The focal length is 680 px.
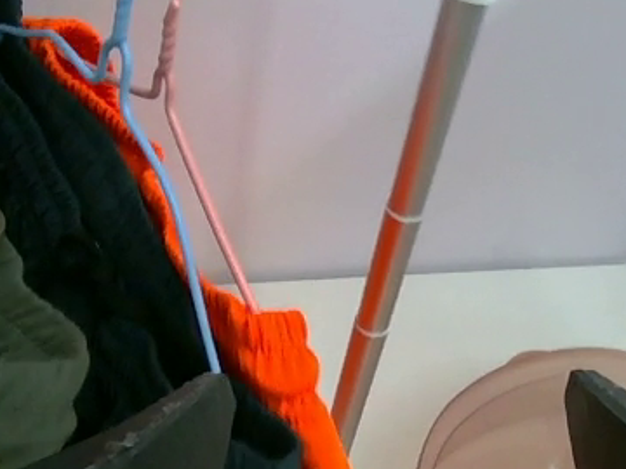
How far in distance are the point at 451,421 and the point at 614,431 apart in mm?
494

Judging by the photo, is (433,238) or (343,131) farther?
(433,238)

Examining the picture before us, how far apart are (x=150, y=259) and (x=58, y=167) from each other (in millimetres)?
87

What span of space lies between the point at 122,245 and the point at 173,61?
296 millimetres

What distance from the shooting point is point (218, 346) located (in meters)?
0.28

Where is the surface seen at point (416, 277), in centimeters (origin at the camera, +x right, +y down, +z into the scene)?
(13.4, 5.6, 88.4)

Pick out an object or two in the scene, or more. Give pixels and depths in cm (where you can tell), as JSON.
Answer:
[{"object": "orange shorts", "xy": [277, 353], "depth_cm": 26.4}, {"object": "blue hanger", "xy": [124, 16]}, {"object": "pink hanger", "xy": [181, 145]}]

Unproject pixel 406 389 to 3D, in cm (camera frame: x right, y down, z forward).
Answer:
(10.2, 17.2, 73.9)

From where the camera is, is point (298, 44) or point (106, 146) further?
point (298, 44)

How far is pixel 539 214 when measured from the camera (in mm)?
884

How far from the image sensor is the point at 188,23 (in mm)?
585

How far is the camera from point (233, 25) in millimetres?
595

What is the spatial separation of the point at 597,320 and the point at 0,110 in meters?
0.78

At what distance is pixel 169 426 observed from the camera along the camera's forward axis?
0.372 feet

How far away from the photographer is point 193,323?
285 millimetres

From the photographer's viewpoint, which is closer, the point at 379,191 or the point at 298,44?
the point at 298,44

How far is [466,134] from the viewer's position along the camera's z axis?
750mm

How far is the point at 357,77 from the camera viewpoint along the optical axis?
2.172ft
